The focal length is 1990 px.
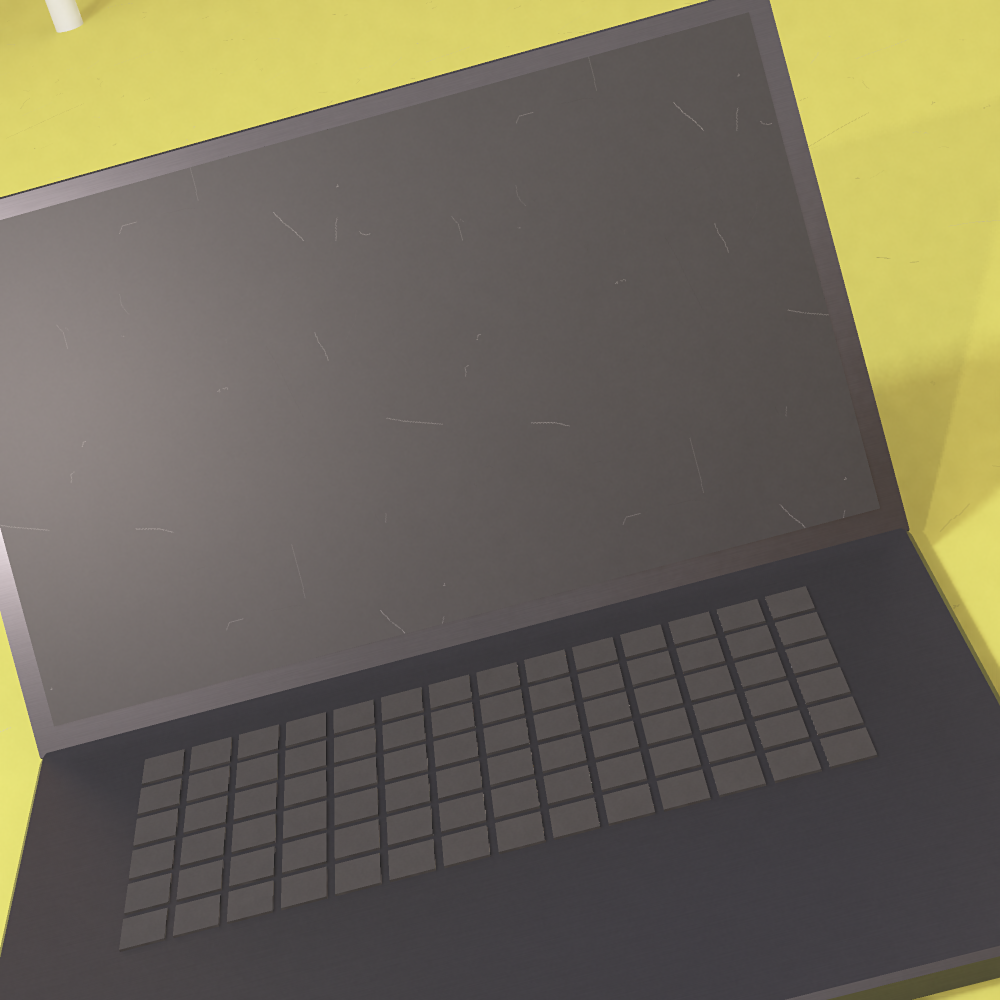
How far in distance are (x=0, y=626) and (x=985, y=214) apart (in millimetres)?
541

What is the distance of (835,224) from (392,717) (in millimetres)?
459

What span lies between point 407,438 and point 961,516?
0.22 meters

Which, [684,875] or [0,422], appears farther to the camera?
[0,422]

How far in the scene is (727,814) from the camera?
65.4 centimetres

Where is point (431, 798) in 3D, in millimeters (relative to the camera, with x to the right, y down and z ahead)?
(-24, 105, 703)

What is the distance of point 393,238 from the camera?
782mm

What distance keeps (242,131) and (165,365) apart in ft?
0.32

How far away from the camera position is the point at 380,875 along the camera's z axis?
67.1cm

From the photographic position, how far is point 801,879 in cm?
61.7

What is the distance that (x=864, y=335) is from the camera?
3.135 ft

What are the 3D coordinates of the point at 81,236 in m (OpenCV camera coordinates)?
(-0.166, -0.104, 0.788)

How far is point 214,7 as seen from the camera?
1.91 m

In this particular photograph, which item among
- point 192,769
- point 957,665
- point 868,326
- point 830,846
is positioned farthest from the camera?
point 868,326

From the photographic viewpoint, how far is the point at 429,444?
78.4 centimetres

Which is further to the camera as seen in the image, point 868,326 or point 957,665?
point 868,326

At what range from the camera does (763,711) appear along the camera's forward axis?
2.281 feet
